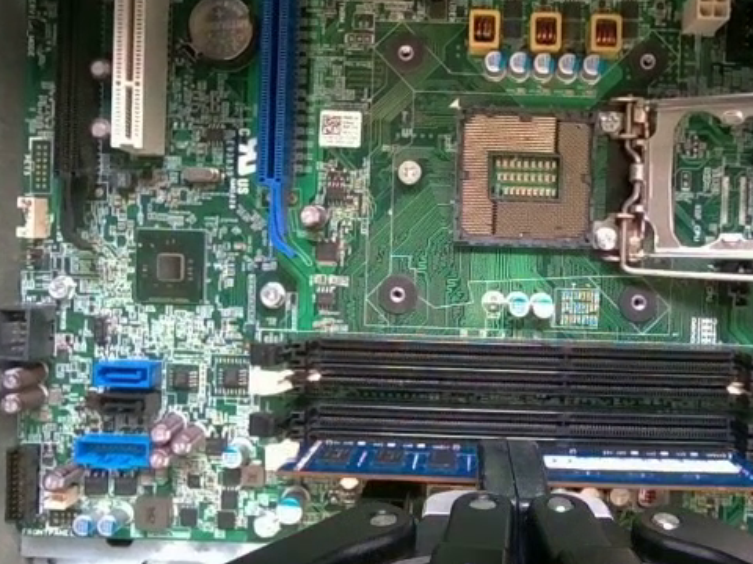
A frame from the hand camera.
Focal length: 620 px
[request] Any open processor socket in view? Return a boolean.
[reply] True
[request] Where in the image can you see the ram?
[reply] column 385, row 459
